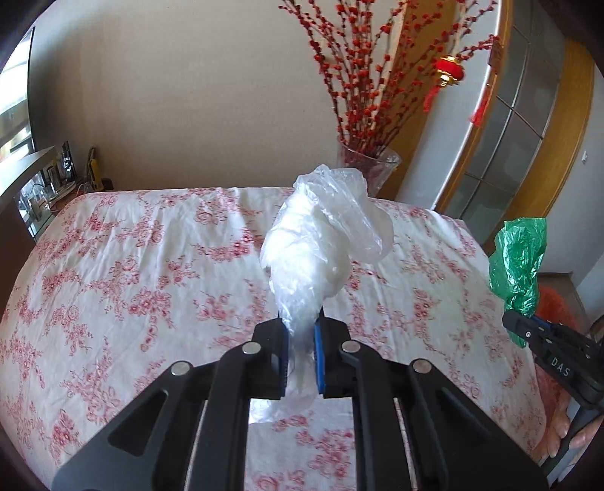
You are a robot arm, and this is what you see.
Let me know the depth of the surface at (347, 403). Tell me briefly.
Somewhere near 13.8 centimetres.
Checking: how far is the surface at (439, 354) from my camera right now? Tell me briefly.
Depth: 17.3 centimetres.
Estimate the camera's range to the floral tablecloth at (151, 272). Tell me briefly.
18.4 centimetres.
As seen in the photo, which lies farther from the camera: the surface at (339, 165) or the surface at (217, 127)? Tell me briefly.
The surface at (217, 127) sits farther back.
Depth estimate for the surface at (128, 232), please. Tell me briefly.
Roughly 20.8 centimetres.
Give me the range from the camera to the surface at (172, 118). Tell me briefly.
56.0 centimetres or so.
